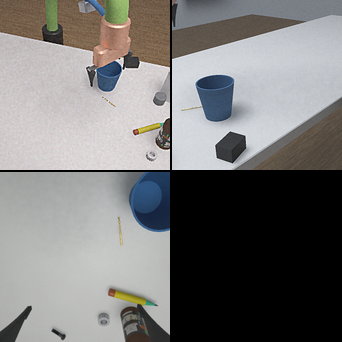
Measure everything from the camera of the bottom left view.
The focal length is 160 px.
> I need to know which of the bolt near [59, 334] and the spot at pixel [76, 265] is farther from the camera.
The farther one is the bolt near [59, 334].
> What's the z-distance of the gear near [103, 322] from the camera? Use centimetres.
That's 38.5 cm.
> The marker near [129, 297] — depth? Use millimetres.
The depth is 345 mm.
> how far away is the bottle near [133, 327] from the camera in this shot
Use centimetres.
Depth: 31.6 cm.
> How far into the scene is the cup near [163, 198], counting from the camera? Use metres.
0.268 m or so.
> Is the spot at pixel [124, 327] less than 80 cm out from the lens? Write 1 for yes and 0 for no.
1
